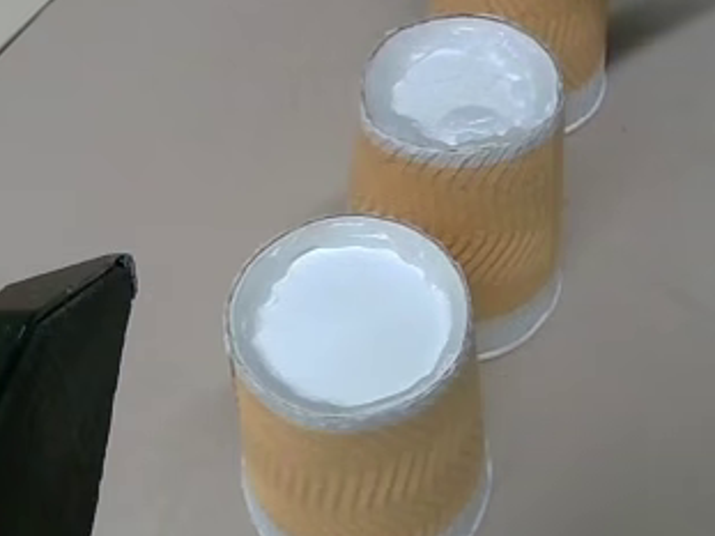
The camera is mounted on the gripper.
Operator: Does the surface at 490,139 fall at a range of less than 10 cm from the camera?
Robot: No
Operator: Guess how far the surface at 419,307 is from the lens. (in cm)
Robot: 19.4 cm
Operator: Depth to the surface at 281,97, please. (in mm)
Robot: 341 mm
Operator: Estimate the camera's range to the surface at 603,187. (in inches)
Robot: 12.1 in
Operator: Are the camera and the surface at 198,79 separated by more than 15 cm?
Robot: Yes
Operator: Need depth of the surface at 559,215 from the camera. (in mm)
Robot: 259 mm
